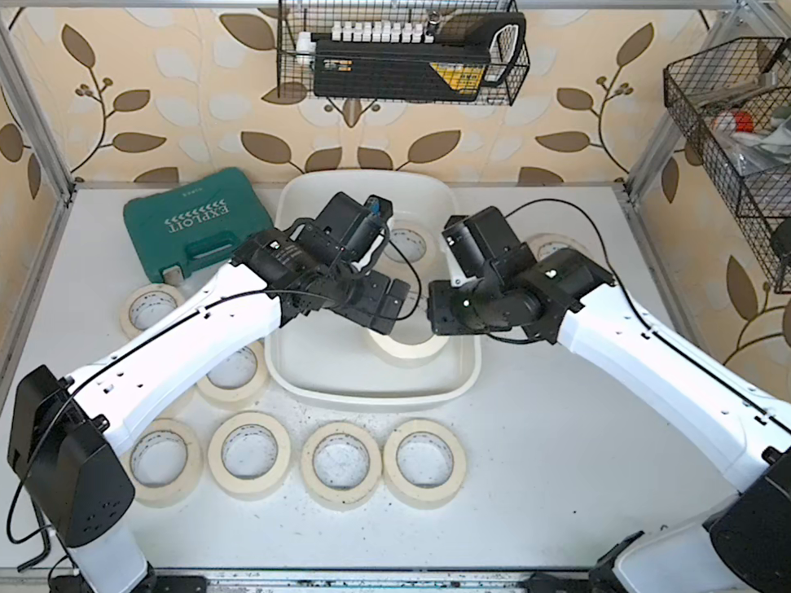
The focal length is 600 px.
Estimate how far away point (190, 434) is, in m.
0.871
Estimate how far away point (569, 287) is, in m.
0.555
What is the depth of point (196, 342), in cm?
48.8
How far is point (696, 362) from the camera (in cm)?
47.9
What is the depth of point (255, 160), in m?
1.223
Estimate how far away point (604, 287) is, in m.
0.544
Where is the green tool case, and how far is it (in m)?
(164, 227), 1.108 m
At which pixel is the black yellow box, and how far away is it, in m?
(469, 54), 0.850 m
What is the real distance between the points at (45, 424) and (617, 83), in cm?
106.9
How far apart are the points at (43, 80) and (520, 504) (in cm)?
105.0
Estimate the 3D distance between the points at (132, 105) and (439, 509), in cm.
85.9
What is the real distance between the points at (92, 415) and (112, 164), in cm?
88.1
